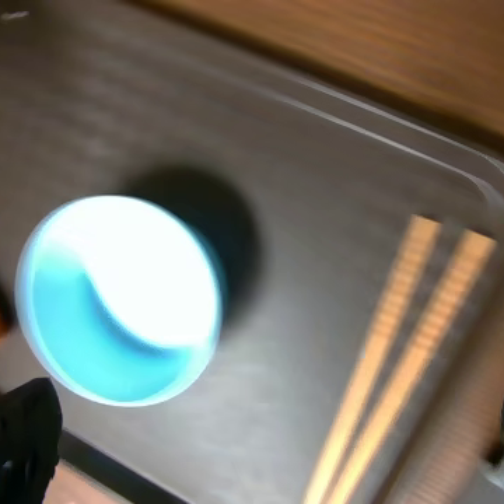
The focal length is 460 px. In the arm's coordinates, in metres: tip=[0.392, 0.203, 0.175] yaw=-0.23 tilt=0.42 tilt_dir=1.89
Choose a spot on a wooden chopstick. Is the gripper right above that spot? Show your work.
Wooden chopstick: at (417, 244)
Going straight down, the gripper lands at: (341, 287)
Offset right in the picture ≈ 0.042 m
Offset up in the picture ≈ 0.027 m
Picture right, in the arm's axes = (cos(yaw), sin(yaw)) = (cos(-0.23), sin(-0.23)) = (0.974, -0.228)
Picture up, in the arm's axes = (-sin(yaw), cos(yaw)) = (0.228, 0.974)
Move = offset right * picture right + offset up * picture up = 0.042 * (0.974, -0.228) + 0.027 * (0.228, 0.974) = (0.047, 0.017) m
New position = tip + move = (0.392, 0.203) + (0.047, 0.017) = (0.439, 0.220) m
Distance to move = sqrt(0.047^2 + 0.017^2) = 0.050 m
Lined up (within 0.02 m)? 0.050 >= 0.02, so no
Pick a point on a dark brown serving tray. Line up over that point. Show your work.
Dark brown serving tray: at (94, 100)
Going straight down, the gripper lands at: (341, 287)
Offset right in the picture ≈ -0.162 m
Offset up in the picture ≈ 0.116 m
Picture right, in the arm's axes = (cos(yaw), sin(yaw)) = (cos(-0.23), sin(-0.23)) = (0.974, -0.228)
Picture up, in the arm's axes = (-sin(yaw), cos(yaw)) = (0.228, 0.974)
Move = offset right * picture right + offset up * picture up = -0.162 * (0.974, -0.228) + 0.116 * (0.228, 0.974) = (-0.131, 0.150) m
New position = tip + move = (0.392, 0.203) + (-0.131, 0.150) = (0.261, 0.353) m
Distance to move = sqrt((-0.131)^2 + 0.150^2) = 0.199 m
Already lined up (within 0.02 m)? 0.199 >= 0.02, so no
